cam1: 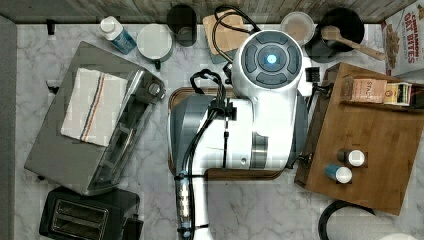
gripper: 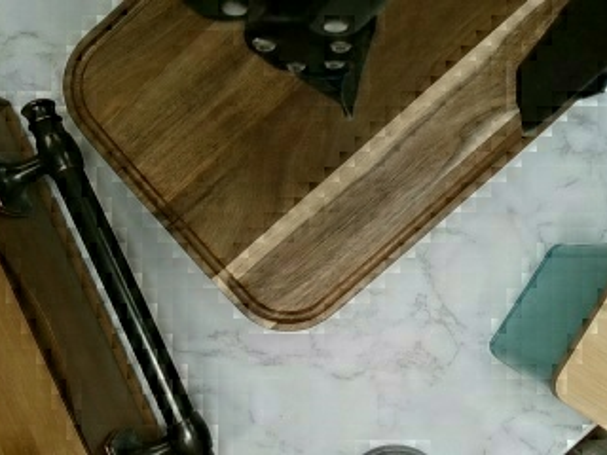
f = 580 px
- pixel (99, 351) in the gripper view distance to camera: 469 mm
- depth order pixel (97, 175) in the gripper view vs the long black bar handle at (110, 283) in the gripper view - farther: pixel (97, 175) in the gripper view
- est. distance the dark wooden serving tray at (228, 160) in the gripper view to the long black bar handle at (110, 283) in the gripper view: 140 mm
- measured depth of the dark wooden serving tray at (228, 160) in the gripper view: 496 mm
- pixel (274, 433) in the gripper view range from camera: 503 mm
